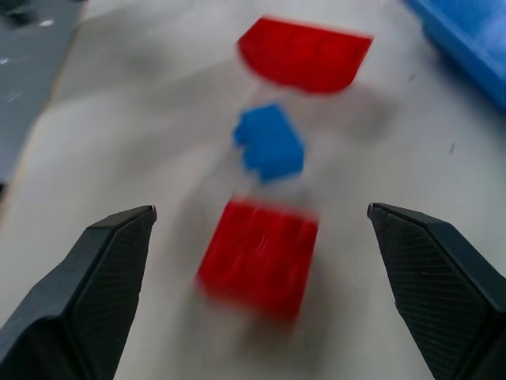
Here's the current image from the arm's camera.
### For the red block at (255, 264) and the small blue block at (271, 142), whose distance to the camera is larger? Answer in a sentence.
Of the red block at (255, 264) and the small blue block at (271, 142), the one farther from the camera is the small blue block.

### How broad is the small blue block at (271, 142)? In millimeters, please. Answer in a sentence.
Measured across, the small blue block at (271, 142) comes to 23 mm.

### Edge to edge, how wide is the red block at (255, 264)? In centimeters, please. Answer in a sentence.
Edge to edge, the red block at (255, 264) spans 3 cm.

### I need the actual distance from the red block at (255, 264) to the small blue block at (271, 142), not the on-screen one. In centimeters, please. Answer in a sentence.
The segment joining the red block at (255, 264) and the small blue block at (271, 142) has a length of 5 cm.

